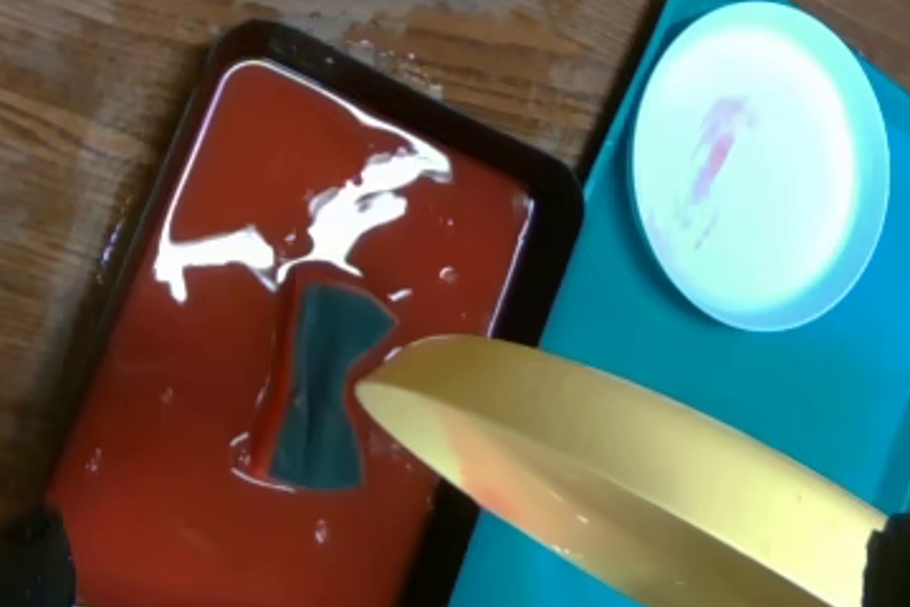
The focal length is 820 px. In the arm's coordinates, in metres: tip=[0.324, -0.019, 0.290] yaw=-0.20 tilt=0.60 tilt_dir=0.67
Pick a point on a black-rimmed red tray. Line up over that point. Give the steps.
Black-rimmed red tray: at (175, 464)
Spot straight below the gripper: (199, 327)
Error right in the picture ≈ -0.009 m
Error up in the picture ≈ -0.060 m
Picture right, in the arm's axes = (cos(yaw), sin(yaw)) = (cos(-0.20), sin(-0.20)) = (0.980, -0.199)
Picture up, in the arm's axes = (-sin(yaw), cos(yaw)) = (0.199, 0.980)
Move = error right · picture right + error up · picture up = -0.009 · (0.980, -0.199) + (-0.060) · (0.199, 0.980) = (-0.021, -0.057) m
Target = tip + move = (0.324, -0.019) + (-0.021, -0.057) = (0.303, -0.076) m
Length of the move = √((-0.021)² + (-0.057)²) = 0.061 m
Already lined up (within 0.02 m)? 0.061 ≥ 0.02, so no
